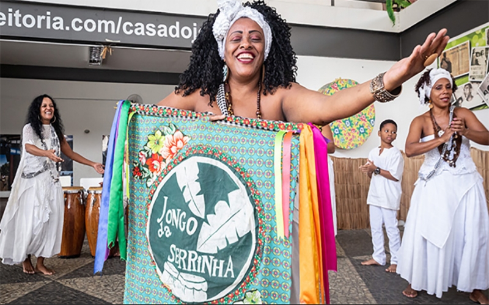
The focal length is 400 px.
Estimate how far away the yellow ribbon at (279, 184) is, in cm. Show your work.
Endpoints: (279, 131), (278, 238)
Physical span ≈ 38.0 cm
Span in pixels = √((279 - 278)² + (238 - 131)²) = 107 px
Depth = focal length × physical span / span in pixels = 400 × 38.0 / 107 = 142.1 cm
